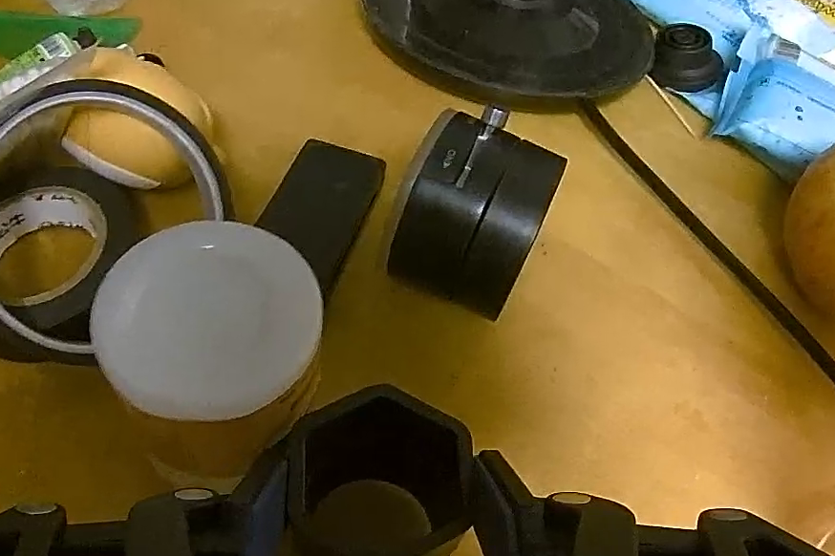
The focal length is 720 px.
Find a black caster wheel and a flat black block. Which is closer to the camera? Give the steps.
Black caster wheel: at (474, 224), depth ≈ 20.4 cm
Flat black block: at (327, 206), depth ≈ 24.5 cm
Comparison: 20.4 < 24.5
Closer: black caster wheel
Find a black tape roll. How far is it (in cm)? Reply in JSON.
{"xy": [32, 255], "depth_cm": 23.5}
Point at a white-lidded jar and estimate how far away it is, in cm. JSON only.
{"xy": [207, 331], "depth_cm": 15.7}
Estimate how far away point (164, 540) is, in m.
0.081
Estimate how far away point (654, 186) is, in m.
0.285
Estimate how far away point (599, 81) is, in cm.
30.8
